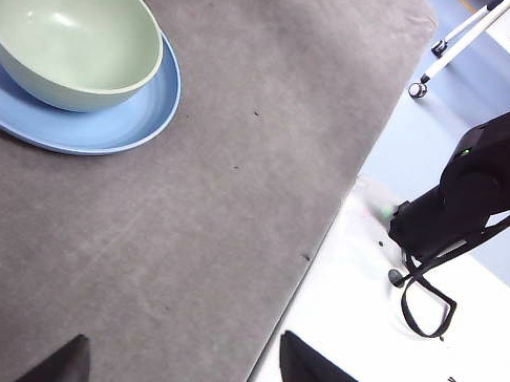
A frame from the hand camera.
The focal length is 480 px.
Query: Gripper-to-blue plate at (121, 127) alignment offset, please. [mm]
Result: Move the gripper 56 millimeters left and 13 millimeters up.
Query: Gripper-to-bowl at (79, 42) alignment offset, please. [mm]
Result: Move the gripper 97 millimeters left and 81 millimeters up.
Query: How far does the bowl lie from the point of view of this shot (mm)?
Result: 428 millimeters, roughly.
